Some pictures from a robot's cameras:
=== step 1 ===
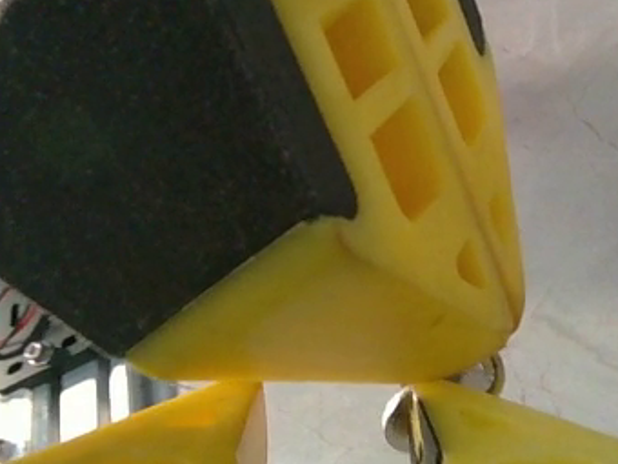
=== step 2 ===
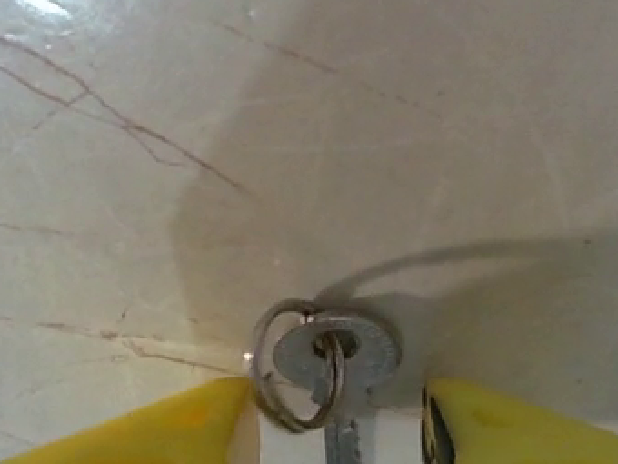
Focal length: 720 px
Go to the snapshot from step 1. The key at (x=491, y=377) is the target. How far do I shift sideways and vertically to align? 1.9cm to the right, then 0.7cm up
